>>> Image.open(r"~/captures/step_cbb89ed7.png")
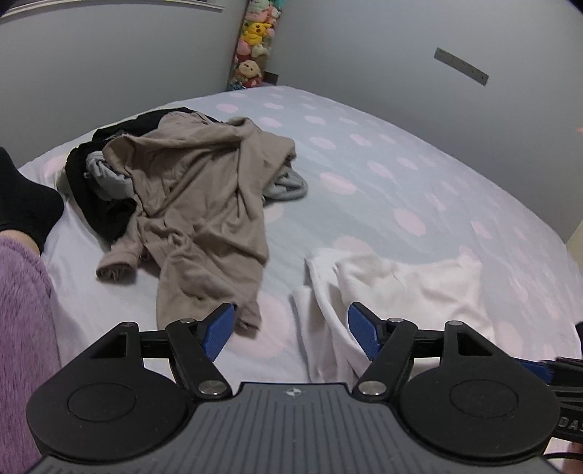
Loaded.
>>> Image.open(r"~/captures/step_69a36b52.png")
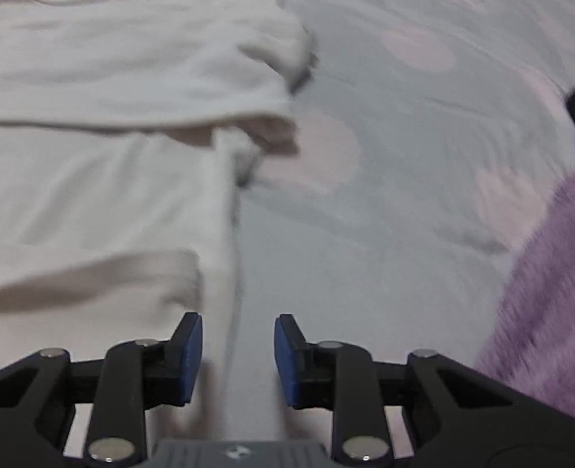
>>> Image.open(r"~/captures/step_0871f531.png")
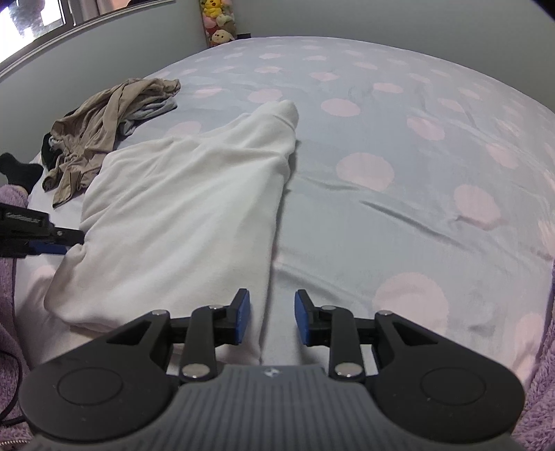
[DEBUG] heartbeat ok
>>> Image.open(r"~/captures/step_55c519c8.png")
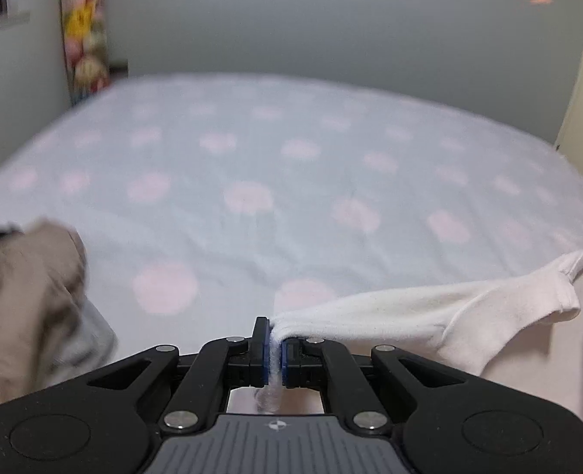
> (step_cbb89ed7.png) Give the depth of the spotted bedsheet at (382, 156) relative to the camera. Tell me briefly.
69.4 cm.
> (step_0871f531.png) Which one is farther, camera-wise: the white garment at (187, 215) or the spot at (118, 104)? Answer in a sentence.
The more distant is the spot at (118, 104).
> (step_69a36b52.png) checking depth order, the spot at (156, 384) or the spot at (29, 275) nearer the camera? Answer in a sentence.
The nearer one is the spot at (156, 384).
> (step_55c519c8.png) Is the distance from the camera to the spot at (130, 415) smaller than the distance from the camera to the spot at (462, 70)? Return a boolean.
true
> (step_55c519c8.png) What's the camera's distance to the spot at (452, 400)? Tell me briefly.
Around 6.2 cm.
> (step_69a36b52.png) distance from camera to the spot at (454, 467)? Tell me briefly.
5.3 cm or so.
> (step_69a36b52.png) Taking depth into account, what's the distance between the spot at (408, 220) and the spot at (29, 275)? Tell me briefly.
Approximately 21.8 cm.
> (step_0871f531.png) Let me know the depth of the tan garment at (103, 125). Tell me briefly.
Estimated at 38.0 cm.
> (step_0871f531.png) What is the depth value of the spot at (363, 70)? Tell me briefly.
About 55.4 cm.
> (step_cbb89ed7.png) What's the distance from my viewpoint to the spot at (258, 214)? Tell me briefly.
About 29.9 cm from the camera.
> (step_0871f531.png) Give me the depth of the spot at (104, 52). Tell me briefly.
Close to 108.6 cm.
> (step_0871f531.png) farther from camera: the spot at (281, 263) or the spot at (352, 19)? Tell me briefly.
The spot at (352, 19), I'd say.
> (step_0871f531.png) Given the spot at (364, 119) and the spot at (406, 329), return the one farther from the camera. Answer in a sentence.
It would be the spot at (364, 119).
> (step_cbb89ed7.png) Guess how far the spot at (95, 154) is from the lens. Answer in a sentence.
The spot at (95, 154) sits about 27.9 cm away.
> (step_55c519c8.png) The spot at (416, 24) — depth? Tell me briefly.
Roughly 136.1 cm from the viewpoint.
